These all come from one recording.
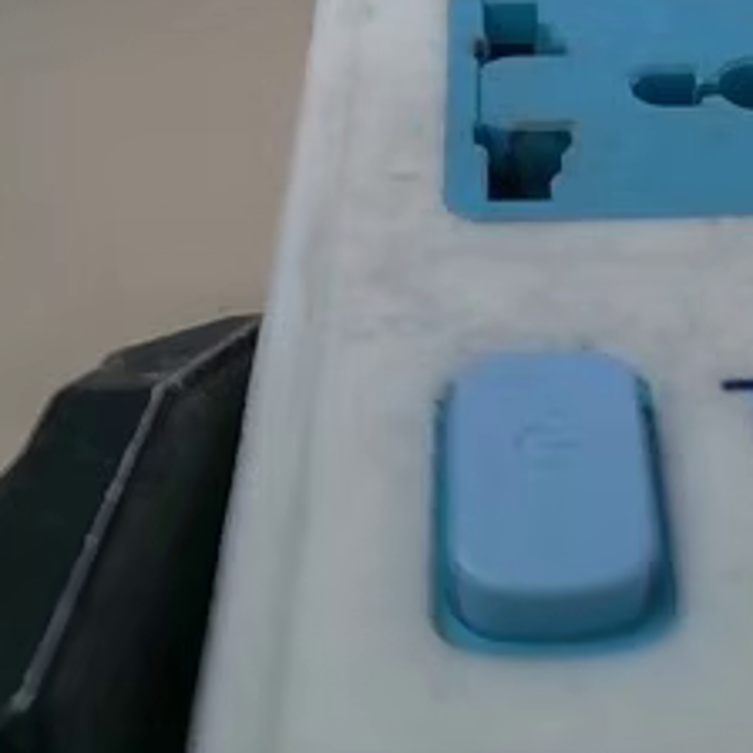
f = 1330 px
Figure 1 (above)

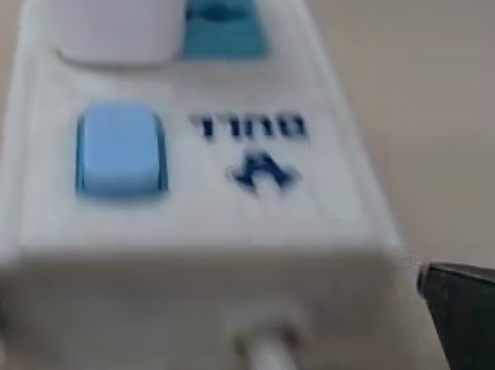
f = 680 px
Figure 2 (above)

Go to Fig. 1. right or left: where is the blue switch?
right
